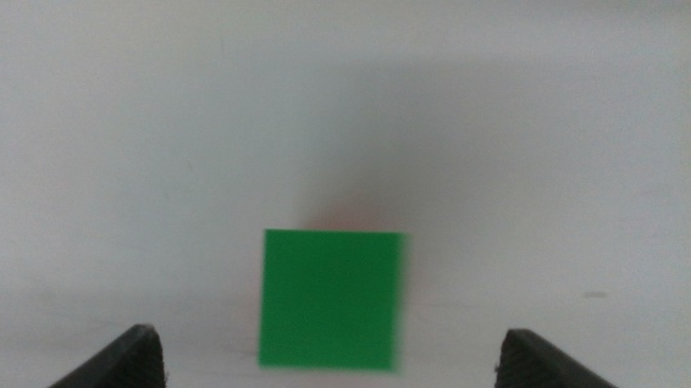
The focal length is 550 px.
In the gripper's forward direction, the gap from the tips to the green cube at (331, 276) measures 4 inches.
